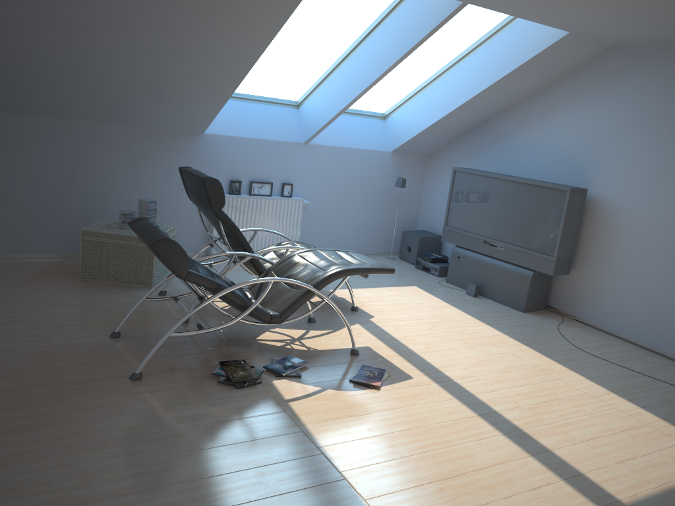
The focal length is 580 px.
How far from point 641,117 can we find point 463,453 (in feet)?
13.6

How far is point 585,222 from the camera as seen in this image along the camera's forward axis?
20.9 feet

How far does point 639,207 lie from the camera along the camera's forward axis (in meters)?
5.84

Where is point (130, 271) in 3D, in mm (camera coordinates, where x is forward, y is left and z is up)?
(5763, 2044, -185)

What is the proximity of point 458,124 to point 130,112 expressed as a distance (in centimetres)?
405

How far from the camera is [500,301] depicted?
6.77m

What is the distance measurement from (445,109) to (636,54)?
86.0 inches

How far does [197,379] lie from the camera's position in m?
3.98

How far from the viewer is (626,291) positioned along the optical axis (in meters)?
5.96

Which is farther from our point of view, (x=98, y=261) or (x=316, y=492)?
(x=98, y=261)

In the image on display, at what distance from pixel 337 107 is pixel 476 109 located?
177cm

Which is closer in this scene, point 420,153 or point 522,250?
point 522,250

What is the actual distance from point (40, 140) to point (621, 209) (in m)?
6.05

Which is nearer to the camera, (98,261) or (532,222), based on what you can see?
(98,261)

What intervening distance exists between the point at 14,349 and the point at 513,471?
3.39 meters

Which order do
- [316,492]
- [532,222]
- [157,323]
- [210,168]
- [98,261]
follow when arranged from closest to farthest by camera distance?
[316,492] < [157,323] < [98,261] < [532,222] < [210,168]

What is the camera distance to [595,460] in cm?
356

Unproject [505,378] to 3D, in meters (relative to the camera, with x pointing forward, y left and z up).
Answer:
(4.63, -1.33, -0.99)

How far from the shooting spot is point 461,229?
23.9ft

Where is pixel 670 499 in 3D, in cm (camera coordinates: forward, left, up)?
(324, -184, -137)

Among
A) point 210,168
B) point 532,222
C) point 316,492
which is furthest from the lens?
point 210,168

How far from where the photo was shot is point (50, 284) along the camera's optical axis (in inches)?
218

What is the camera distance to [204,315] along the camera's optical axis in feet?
17.1
